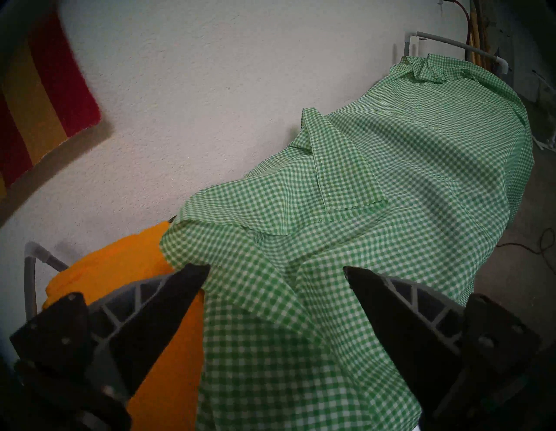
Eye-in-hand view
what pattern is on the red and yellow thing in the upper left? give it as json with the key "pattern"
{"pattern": "stripes"}
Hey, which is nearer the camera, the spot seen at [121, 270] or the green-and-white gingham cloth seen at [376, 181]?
spot seen at [121, 270]
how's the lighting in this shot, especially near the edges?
pretty dim, with dark corners
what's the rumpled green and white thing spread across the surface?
it's a piece of cloth.
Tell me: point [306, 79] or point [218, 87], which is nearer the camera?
point [218, 87]
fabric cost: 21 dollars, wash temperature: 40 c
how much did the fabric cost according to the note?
the fabric cost 21 dollars.
